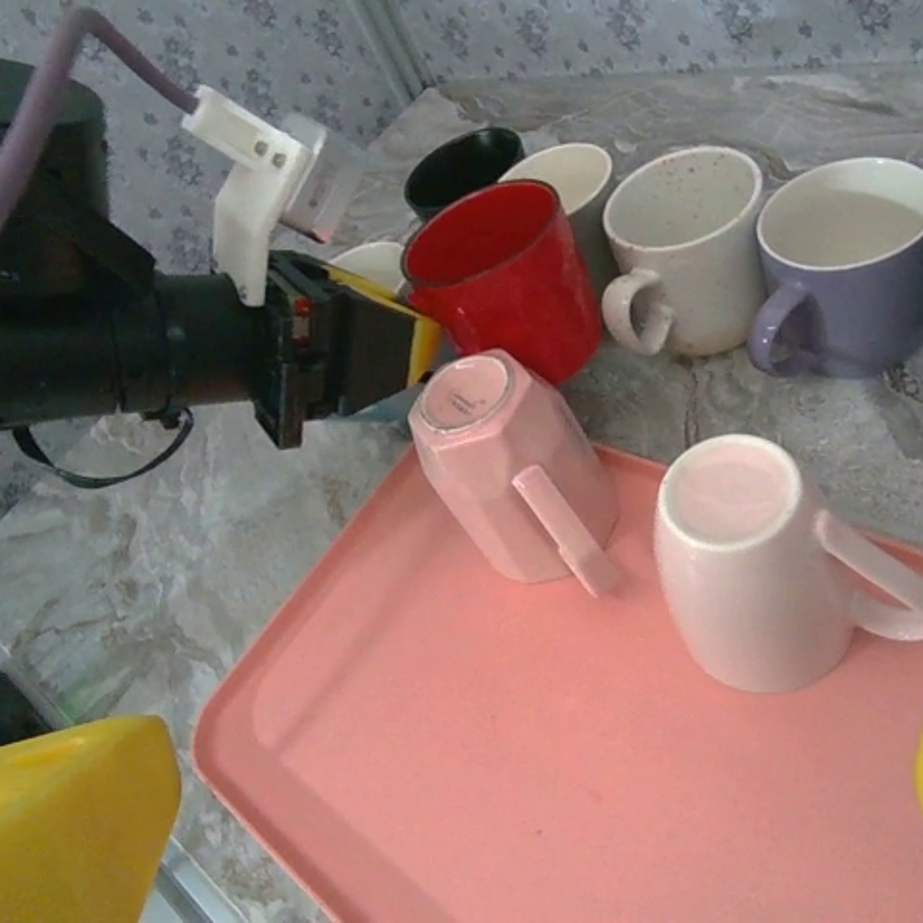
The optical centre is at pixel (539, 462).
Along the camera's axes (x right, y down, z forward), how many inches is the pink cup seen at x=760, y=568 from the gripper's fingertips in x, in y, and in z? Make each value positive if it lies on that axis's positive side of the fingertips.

(3.1, 0.1, 6.8)

